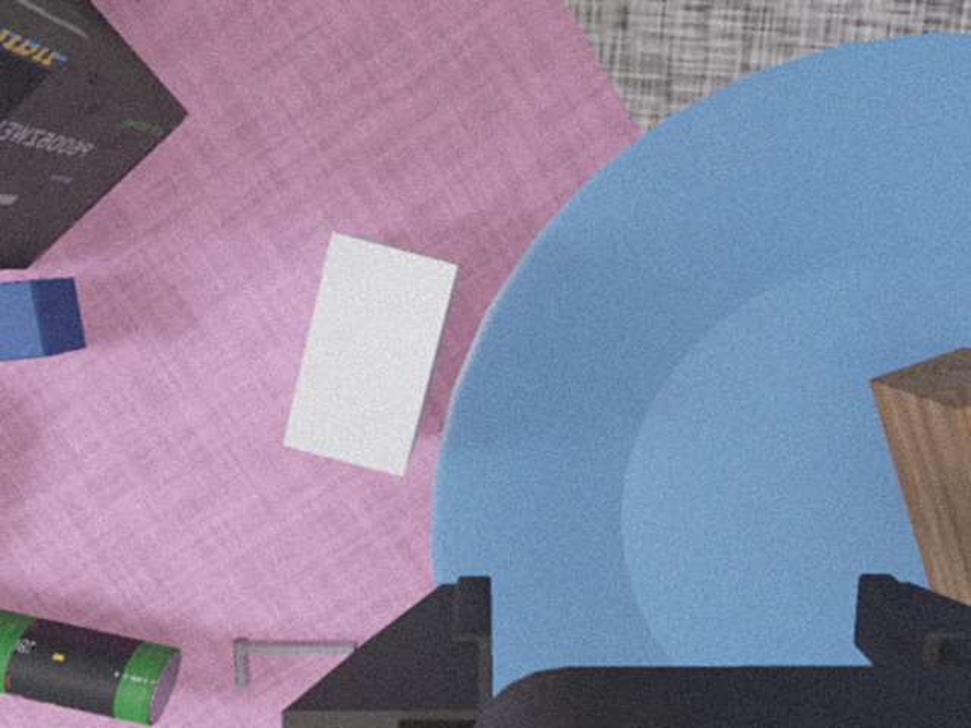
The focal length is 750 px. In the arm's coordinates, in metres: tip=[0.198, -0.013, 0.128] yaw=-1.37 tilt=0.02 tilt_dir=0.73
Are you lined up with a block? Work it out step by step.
Block: at (372, 352)
Going straight down, the gripper lands at: (617, 500)
Offset right in the image: about -0.063 m
Offset up in the image: about 0.046 m
Image right, in the arm's axes = (cos(yaw), sin(yaw)) = (cos(-1.37), sin(-1.37)) = (0.199, -0.980)
Image up, in the arm's axes = (-sin(yaw), cos(yaw)) = (0.980, 0.199)
Move = offset right * image right + offset up * image up = -0.063 * (0.199, -0.980) + 0.046 * (0.980, 0.199) = (0.033, 0.071) m
Goal = tip + move = (0.198, -0.013) + (0.033, 0.071) = (0.231, 0.058) m
Length of the move = sqrt(0.033^2 + 0.071^2) = 0.078 m
Lined up (within 0.02 m)? 0.078 >= 0.02, so no
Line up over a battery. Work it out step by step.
Battery: at (85, 669)
Going straight down, the gripper lands at: (617, 500)
Offset right in the image: about -0.145 m
Offset up in the image: about -0.043 m
Image right, in the arm's axes = (cos(yaw), sin(yaw)) = (cos(-1.37), sin(-1.37)) = (0.199, -0.980)
Image up, in the arm's axes = (-sin(yaw), cos(yaw)) = (0.980, 0.199)
Move = offset right * image right + offset up * image up = -0.145 * (0.199, -0.980) + (-0.043) * (0.980, 0.199) = (-0.071, 0.134) m
Goal = tip + move = (0.198, -0.013) + (-0.071, 0.134) = (0.127, 0.121) m
Length of the move = sqrt((-0.071)^2 + 0.134^2) = 0.152 m
Lined up before the move (within 0.02 m)? 0.152 >= 0.02, so no
